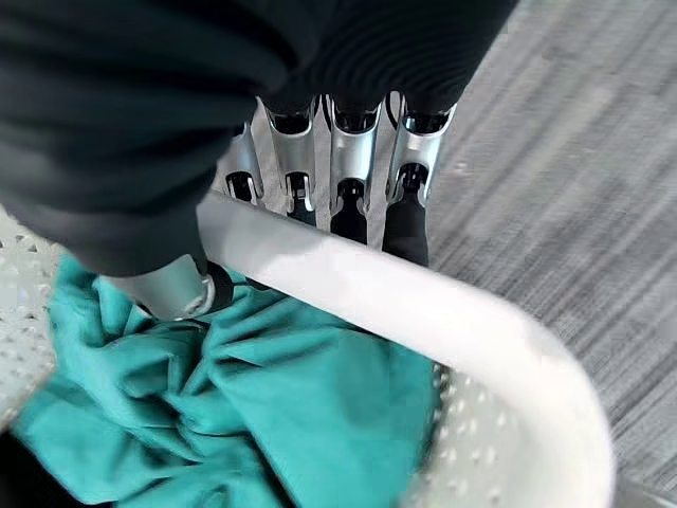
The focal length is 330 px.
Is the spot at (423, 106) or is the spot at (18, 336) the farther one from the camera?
the spot at (18, 336)

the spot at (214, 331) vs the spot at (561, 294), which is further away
the spot at (561, 294)

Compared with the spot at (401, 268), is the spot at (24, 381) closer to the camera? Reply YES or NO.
NO

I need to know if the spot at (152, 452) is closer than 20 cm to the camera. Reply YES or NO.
YES

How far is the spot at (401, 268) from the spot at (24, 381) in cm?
19.7 cm

